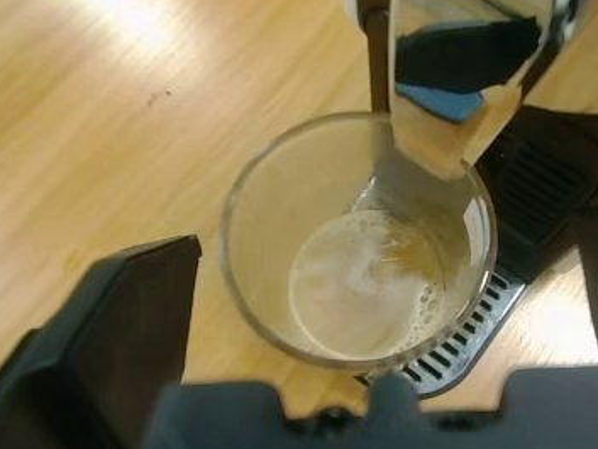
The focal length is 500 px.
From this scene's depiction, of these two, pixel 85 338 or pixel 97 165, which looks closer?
pixel 85 338

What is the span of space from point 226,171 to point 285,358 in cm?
9.9

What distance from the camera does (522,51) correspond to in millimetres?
70

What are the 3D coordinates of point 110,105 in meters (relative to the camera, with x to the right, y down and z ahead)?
(-0.096, -0.061, 0.290)

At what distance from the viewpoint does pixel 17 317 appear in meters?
0.25

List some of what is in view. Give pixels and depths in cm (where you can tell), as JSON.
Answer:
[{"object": "small clear glass tumbler", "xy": [270, 207]}, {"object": "black drip tray", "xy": [519, 195], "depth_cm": 15.2}]

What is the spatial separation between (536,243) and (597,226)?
7.2 centimetres

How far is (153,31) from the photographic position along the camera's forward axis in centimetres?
30.5

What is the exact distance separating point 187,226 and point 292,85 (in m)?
0.09

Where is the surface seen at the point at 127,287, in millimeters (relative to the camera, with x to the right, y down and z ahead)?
(-30, 12, 96)

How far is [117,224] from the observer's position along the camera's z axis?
263mm

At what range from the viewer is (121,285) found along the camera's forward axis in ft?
0.31

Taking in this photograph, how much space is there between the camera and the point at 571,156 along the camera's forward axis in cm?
11.9

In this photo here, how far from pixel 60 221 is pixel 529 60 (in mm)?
247

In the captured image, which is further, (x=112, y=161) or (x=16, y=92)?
(x=16, y=92)

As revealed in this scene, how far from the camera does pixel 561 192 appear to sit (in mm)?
134

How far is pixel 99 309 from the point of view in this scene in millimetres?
87

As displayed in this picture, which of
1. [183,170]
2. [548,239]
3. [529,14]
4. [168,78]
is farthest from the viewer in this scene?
[168,78]
